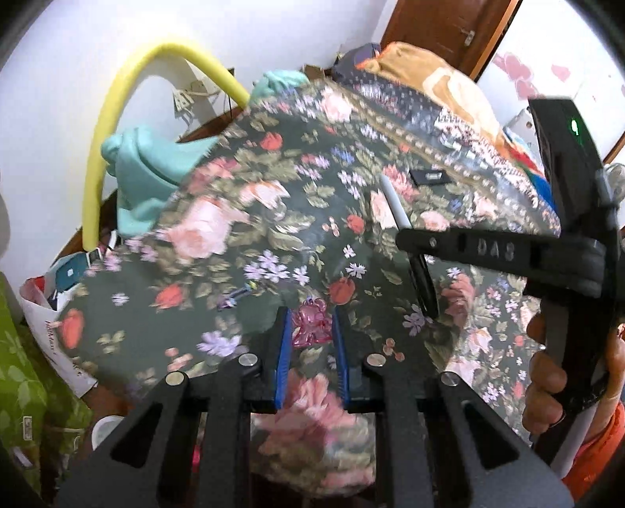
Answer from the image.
- the point at (432,175) distance from viewpoint: 30.0 centimetres.
- depth at the point at (297,224): 17.9 centimetres.
- the point at (260,390) range from camera: 6.7 centimetres.
